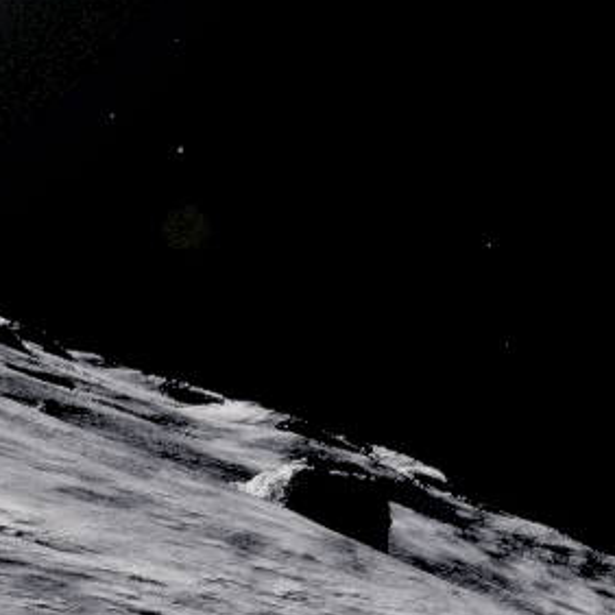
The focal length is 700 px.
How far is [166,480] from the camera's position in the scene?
43.8 meters

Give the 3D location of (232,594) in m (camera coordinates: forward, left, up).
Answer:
(20.91, 2.36, -9.04)

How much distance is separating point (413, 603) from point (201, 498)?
14964 mm

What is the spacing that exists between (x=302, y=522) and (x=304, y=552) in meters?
14.2

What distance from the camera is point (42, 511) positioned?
74.0ft

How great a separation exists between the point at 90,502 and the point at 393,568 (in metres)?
22.4

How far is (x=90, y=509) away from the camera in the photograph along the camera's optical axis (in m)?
26.3

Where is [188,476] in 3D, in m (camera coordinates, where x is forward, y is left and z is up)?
(50.95, 8.95, -13.03)

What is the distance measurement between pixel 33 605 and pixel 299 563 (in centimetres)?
2067

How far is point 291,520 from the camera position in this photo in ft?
158

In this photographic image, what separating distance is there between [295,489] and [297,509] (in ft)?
6.04

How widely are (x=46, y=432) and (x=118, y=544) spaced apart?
25568 millimetres

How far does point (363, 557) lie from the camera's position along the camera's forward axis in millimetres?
42690

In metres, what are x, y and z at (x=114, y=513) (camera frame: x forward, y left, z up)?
(27.39, 7.83, -8.54)

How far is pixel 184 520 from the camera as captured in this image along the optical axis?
32.3 meters

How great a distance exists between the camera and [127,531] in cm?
2476

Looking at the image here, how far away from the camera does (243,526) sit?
3711 cm

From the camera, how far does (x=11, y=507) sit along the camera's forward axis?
70.4ft
